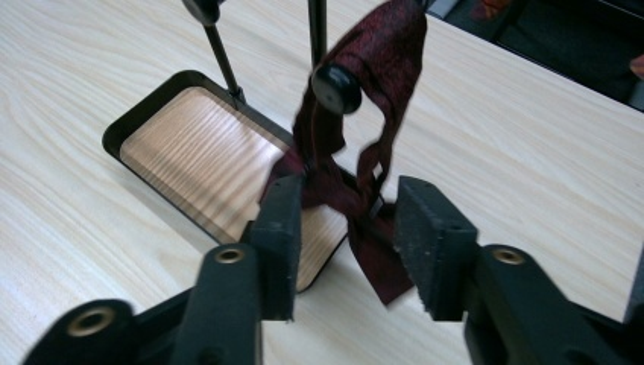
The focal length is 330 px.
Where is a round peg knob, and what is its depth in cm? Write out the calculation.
Location: (337, 87)
Endpoints: (315, 68), (356, 109)
Apparent size = √((356 − 315)² + (109 − 68)²) = 58 px
Real size ≈ 1.4 cm
Distance from the camera = focal length × real size ÷ apparent size = 330 × 1.4 ÷ 58 = 8.0 cm
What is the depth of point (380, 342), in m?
0.225
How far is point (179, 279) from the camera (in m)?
0.239
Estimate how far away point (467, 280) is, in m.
0.075
